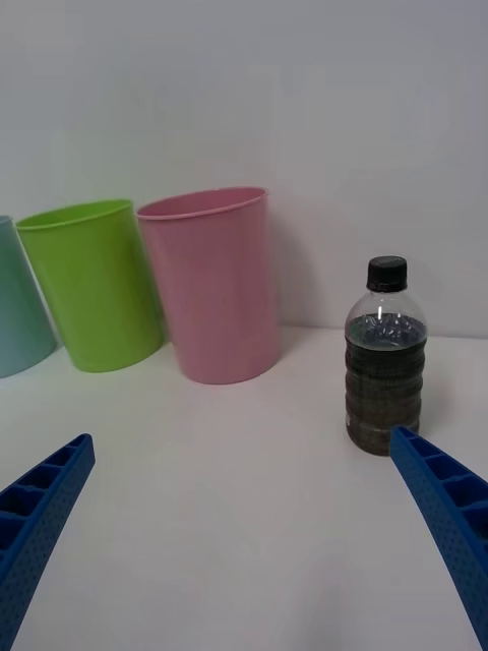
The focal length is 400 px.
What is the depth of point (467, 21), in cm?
39.8
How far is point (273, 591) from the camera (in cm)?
28.3
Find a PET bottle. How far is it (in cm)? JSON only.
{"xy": [384, 371], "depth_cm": 33.3}
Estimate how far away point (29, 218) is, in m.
0.56
